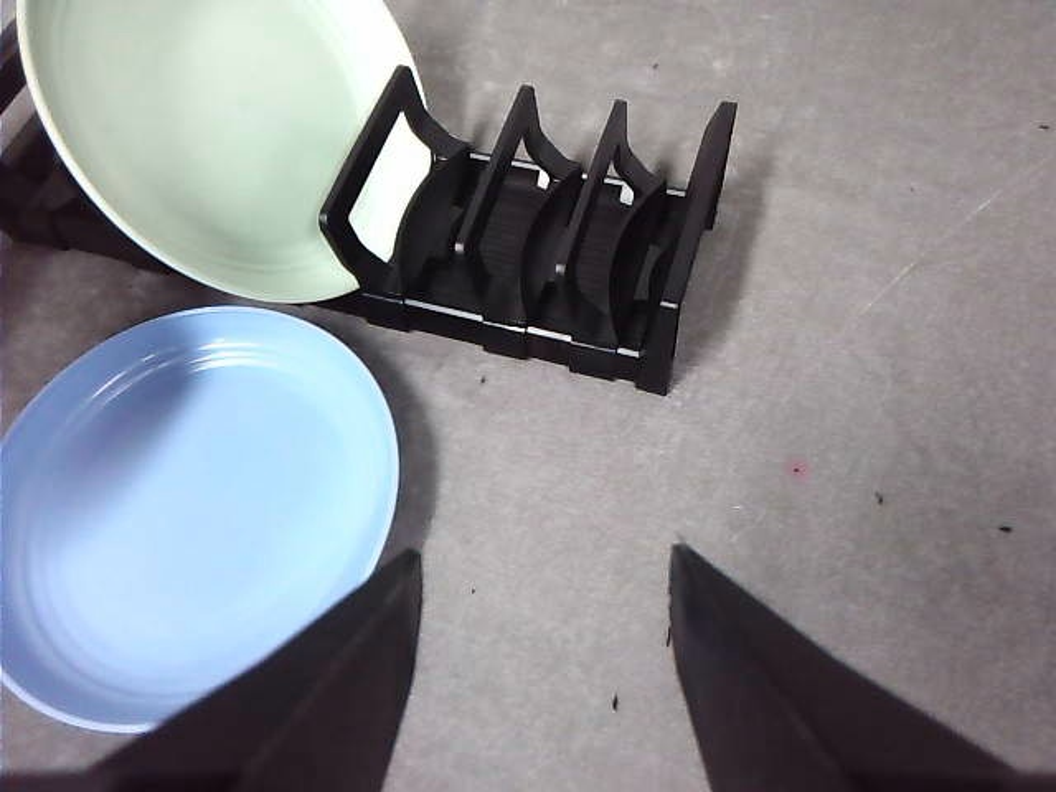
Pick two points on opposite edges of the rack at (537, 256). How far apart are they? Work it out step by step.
Physical span: about 17.0 cm
Edges: (346, 162), (697, 248)
Span in pixels = sqrt((697 - 346)^2 + (248 - 162)^2) = 361 px
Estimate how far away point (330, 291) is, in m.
0.37
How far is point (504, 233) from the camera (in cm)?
40.6
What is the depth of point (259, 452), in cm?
36.8
